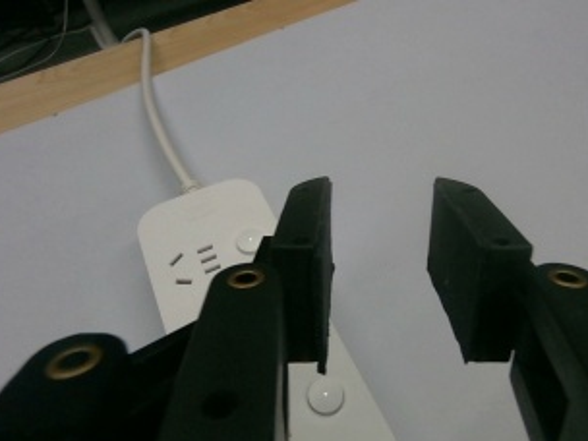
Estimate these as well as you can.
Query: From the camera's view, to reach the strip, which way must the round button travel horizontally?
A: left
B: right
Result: A
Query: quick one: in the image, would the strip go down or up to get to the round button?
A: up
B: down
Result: B
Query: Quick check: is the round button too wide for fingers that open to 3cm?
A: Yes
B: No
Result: B
